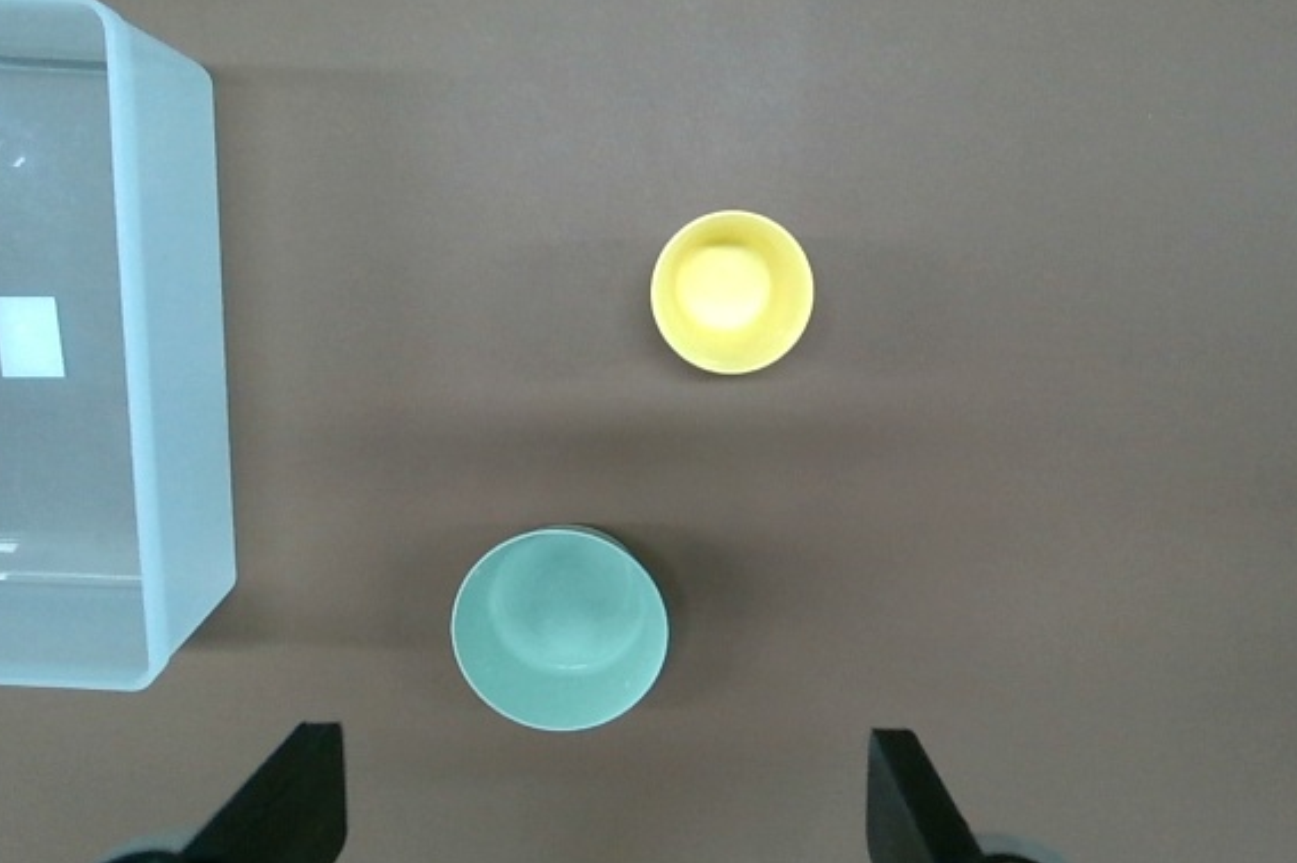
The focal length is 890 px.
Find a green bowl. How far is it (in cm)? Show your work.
Location: (560, 626)
Endpoints: (453, 628), (667, 628)
Apparent span = 667 − 453 = 214 px
Actual span ≈ 12.3 cm
Depth = focal length × actual span / apparent span = 890 × 12.3 / 214 = 51.2 cm
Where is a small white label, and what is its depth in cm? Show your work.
Location: (28, 327)
Endpoints: (23, 298), (33, 378)
Apparent span = √((33 − 23)² + (378 − 298)²) = 81 px
Actual span ≈ 4.5 cm
Depth = focal length × actual span / apparent span = 890 × 4.5 / 81 = 49.4 cm
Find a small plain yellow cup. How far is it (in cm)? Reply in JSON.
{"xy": [734, 277], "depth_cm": 49.4}
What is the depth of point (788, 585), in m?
0.533
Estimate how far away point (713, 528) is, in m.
0.526
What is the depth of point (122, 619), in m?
0.497
